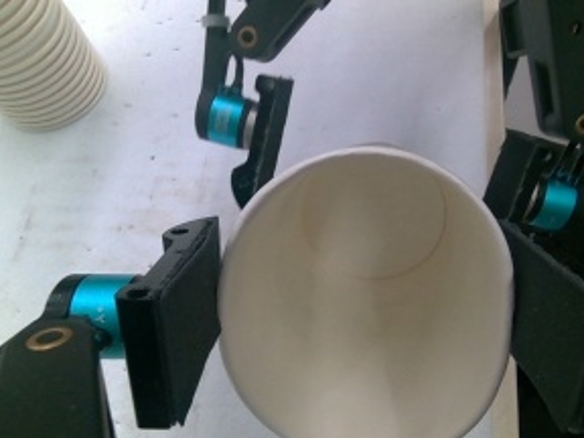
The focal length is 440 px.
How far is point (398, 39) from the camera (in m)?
0.29
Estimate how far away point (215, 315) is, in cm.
9.7
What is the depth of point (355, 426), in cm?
10.3
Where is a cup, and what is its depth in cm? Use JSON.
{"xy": [366, 309], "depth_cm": 14.3}
